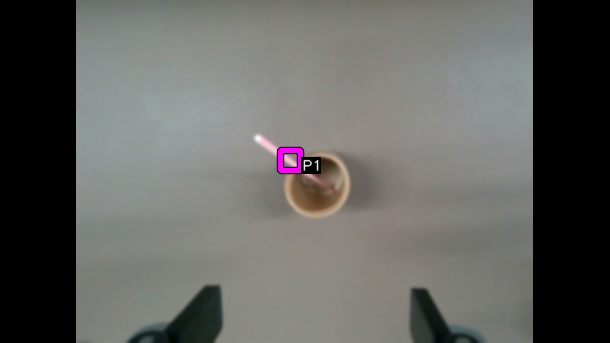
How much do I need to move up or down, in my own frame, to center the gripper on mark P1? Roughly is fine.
Up by 5 centimetres
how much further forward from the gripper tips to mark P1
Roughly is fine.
About 22 centimetres
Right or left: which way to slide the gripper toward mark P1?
Left
